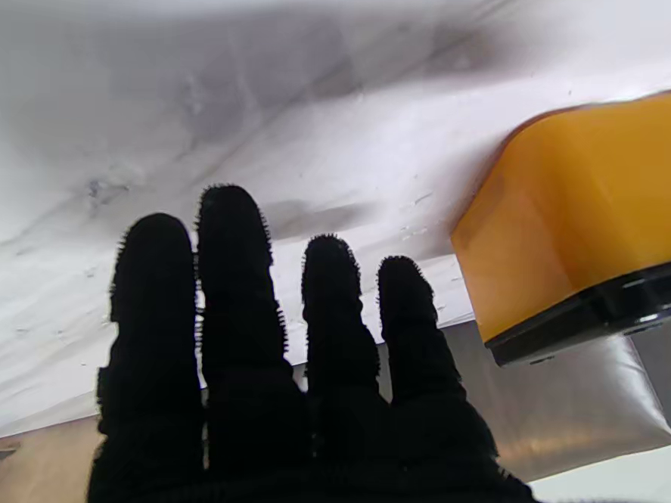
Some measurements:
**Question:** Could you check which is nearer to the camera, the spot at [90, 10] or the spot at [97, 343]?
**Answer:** The spot at [90, 10]

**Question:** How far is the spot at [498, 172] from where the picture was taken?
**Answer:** Approx. 0.165 m

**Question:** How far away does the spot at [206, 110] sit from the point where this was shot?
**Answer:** Approx. 0.108 m

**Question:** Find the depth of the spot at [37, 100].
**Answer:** Approx. 0.094 m

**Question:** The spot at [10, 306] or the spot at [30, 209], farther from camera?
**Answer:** The spot at [10, 306]

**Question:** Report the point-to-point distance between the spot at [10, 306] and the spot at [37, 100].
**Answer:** Approx. 0.129 m

